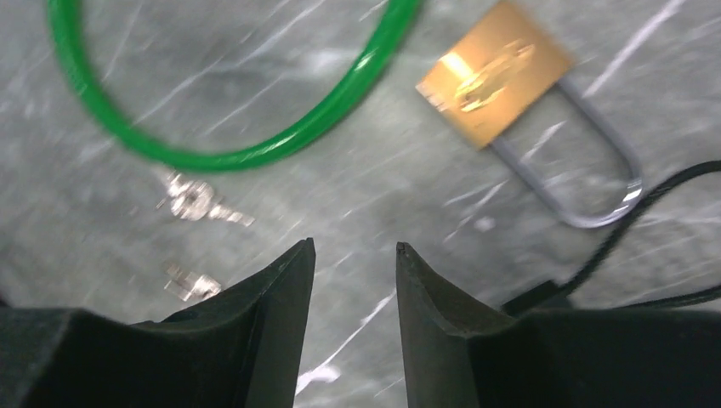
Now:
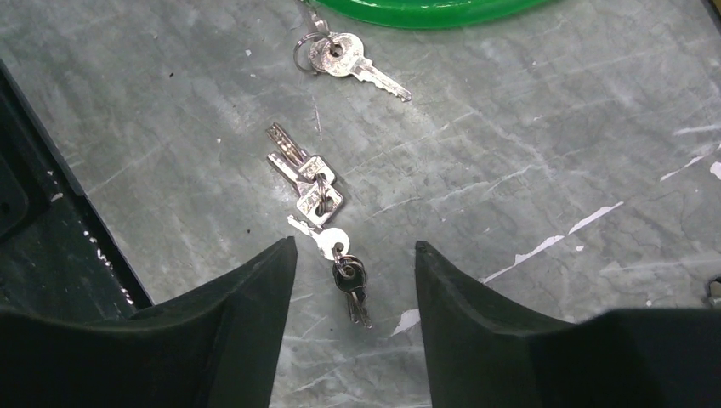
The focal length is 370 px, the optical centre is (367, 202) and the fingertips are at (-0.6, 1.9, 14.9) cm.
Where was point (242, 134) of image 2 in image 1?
[146, 272]
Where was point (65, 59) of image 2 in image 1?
[5, 244]
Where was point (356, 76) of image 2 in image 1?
[210, 215]
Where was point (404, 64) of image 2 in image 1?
[242, 197]
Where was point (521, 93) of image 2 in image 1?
[330, 198]
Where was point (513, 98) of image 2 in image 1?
[325, 204]
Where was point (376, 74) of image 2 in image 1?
[223, 210]
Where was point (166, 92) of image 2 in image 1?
[83, 253]
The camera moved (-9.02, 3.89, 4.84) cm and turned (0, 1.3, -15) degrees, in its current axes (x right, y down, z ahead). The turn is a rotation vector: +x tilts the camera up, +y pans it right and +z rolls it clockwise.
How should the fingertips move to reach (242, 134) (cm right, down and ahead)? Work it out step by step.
Same point in image 1: (146, 272)
Lens distortion: small
With the camera's turn undone = (146, 272) rotated by (0, -1.3, 15) degrees = (124, 211)
Disparity in x = 124 - 242 = -118 px
Pixels from centre = 124 - 367 = -243 px
Depth = (focal length × move right - pixels from centre × move ahead) / disparity = (370 × (-9.02) - (-243) × 4.84) / (-118) = (-3337.4 - (-1176.12)) / (-118) = -2161.28 / (-118) = 18.3 cm
Right of the camera = (x - centre x) × depth / focal length = (242 - 367) × 18.3 / 370 = -6.2 cm
Down from the camera = (y - centre y) × depth / focal length = (134 - 202) × 18.3 / 370 = -3.4 cm
Offset = (right, down, depth) - fingertips = (-6.2, -3.4, 18.3) - (-0.6, 1.9, 14.9) = (-5.6, -5.3, 3.4) cm
Between the fingers? no
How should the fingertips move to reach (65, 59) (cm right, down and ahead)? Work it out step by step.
Same point in image 1: (5, 244)
Lens distortion: small
With the camera's turn undone = (5, 244) rotated by (0, -1.3, 15) degrees = (-10, 147)
Disparity in y = 147 - 59 = 88 px
Pixels from centre = 147 - 202 = -55 px
Depth = (focal length × move down - pixels from centre × move ahead) / disparity = (370 × 3.89 - (-55) × 4.84) / 88 = (1439.3 - (-266.2)) / 88 = 1705.5 / 88 = 19.4 cm
Right of the camera ≈ -16.1 cm
Down from the camera ≈ -7.6 cm
Offset = (right, down, depth) - fingertips = (-16.1, -7.6, 19.4) - (-0.6, 1.9, 14.9) = (-15.5, -9.5, 4.5) cm
Between the fingers? no
